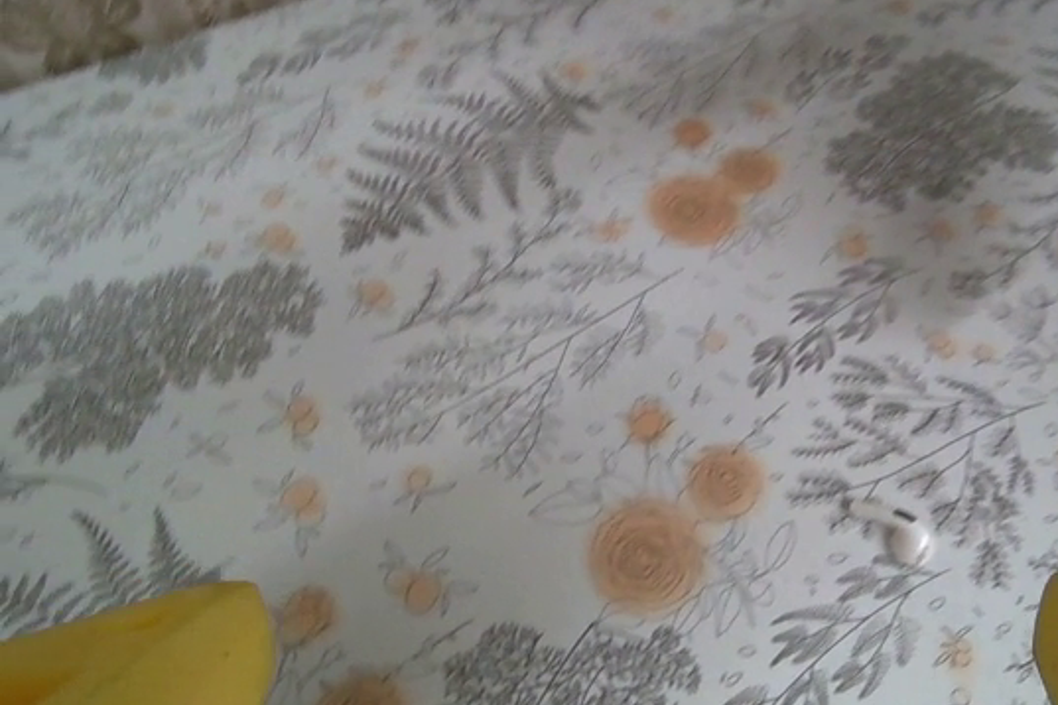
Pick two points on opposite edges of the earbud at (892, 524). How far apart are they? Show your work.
True span ≈ 2.7 cm
Opposite edges: (869, 501), (926, 558)
Span in the image = √((926 − 869)² + (558 − 501)²) = 81 px
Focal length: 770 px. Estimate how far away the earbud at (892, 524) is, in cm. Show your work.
Distance from the camera = focal length × true span ÷ span in the image = 770 × 2.7 ÷ 81 = 25.7 cm
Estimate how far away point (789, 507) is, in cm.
28.8
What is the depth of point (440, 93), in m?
0.417
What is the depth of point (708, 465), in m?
0.296
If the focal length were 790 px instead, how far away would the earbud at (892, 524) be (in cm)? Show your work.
Distance from the camera = focal length × true span ÷ span in the image = 790 × 2.7 ÷ 81 = 26.3 cm
